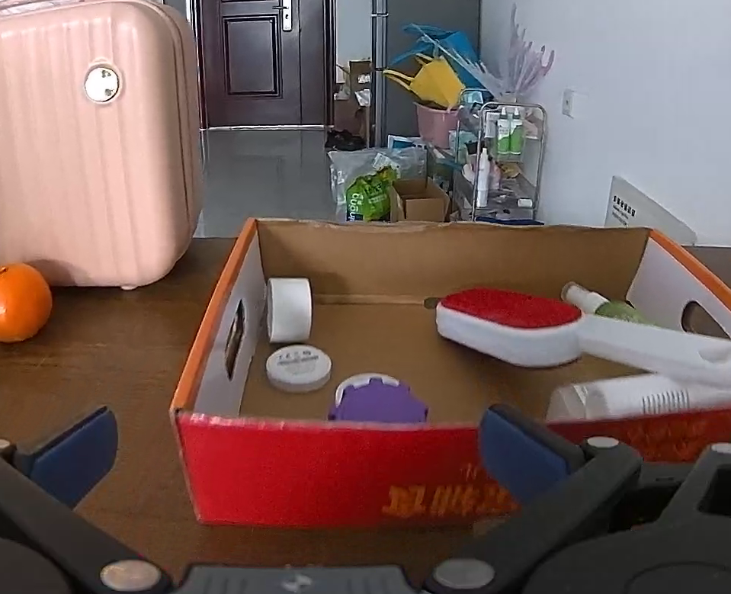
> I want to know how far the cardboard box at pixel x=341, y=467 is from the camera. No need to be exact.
9in
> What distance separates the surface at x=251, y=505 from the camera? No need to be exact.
9in
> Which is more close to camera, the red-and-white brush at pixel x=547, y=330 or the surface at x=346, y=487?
The surface at x=346, y=487
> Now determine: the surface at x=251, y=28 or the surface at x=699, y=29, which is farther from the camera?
The surface at x=251, y=28
